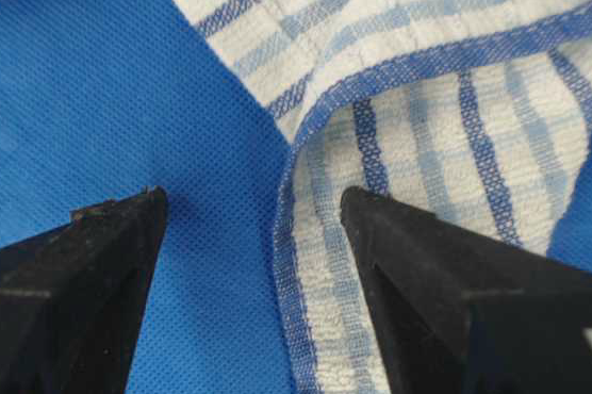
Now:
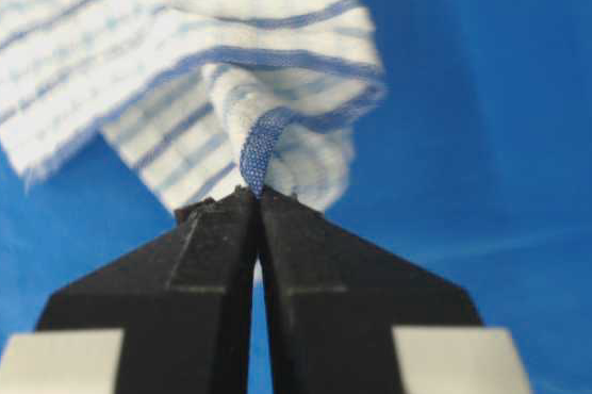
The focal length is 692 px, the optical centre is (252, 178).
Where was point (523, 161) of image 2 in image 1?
out of view
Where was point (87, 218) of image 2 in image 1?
[110, 120]
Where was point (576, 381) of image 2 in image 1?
on the gripper
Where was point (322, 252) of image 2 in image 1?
on the gripper
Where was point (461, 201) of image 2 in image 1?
out of view
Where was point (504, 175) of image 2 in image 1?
out of view
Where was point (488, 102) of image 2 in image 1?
out of view
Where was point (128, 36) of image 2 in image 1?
out of view
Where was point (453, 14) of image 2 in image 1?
out of view
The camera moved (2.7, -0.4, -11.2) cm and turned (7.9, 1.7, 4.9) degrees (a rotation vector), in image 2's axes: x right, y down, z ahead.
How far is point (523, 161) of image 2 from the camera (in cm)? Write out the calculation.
Same point in image 1: out of view, so can't triangulate
Depth ≈ 30.2 cm
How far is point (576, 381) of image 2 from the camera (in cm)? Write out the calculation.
Same point in image 1: it moves with the camera, so can't triangulate
Depth ≈ 7.9 cm
